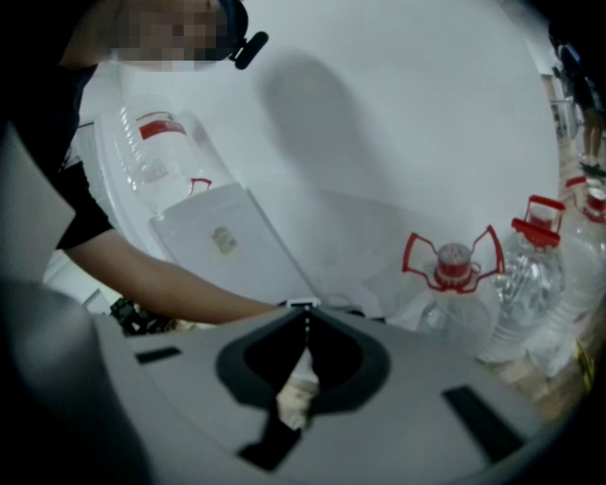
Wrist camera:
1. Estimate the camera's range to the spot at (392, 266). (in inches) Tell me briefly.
The spot at (392, 266) appears at a camera distance of 15.5 inches.
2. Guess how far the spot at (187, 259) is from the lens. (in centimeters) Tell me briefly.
The spot at (187, 259) has a depth from the camera of 23.5 centimeters.
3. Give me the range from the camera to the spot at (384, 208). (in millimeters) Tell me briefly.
The estimated depth of the spot at (384, 208) from the camera is 321 millimeters.
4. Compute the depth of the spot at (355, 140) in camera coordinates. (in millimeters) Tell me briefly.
The spot at (355, 140) sits 265 millimeters from the camera.
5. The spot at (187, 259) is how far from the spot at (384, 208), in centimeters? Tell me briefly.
The spot at (384, 208) and the spot at (187, 259) are 45.0 centimeters apart.
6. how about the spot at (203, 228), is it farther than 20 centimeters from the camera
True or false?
True
